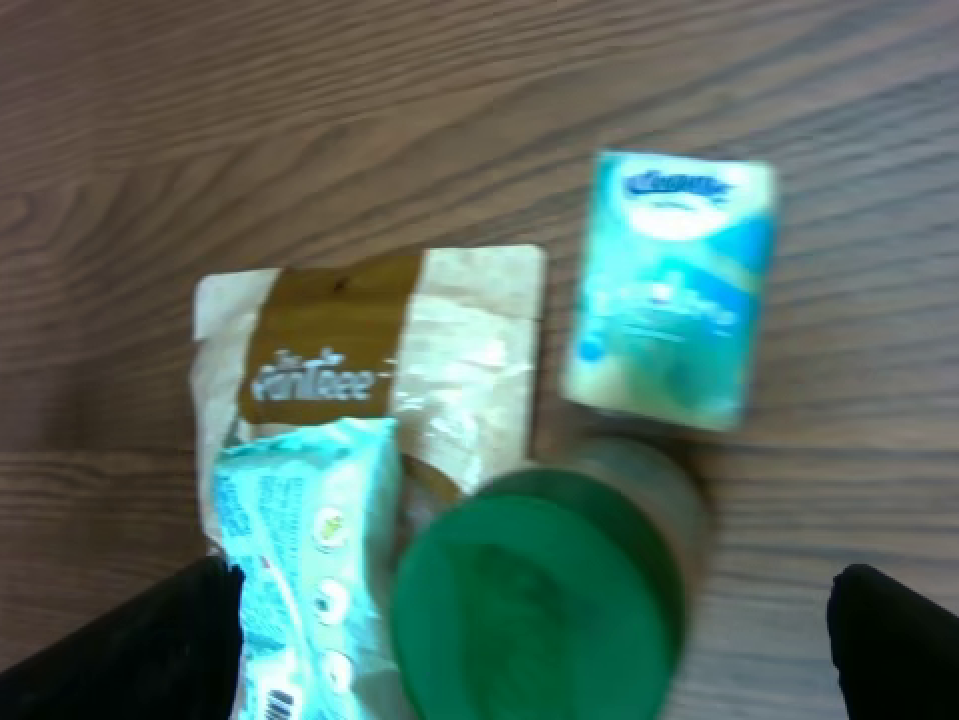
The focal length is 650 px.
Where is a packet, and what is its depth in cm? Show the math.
Pixel: (680, 243)
Edges: (652, 416), (692, 159)
Size in the image = sqrt((692 - 652)**2 + (416 - 159)**2) = 260 px
Actual size ~ 7.2 cm
Depth = focal length * actual size / size in the image = 650 * 7.2 / 260 = 18.0 cm
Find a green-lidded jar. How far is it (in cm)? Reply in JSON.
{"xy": [546, 581], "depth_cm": 13.6}
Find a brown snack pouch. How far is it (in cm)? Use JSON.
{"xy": [394, 337], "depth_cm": 21.5}
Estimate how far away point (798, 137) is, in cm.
19.3
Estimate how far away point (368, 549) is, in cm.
17.7
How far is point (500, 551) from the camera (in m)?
0.139
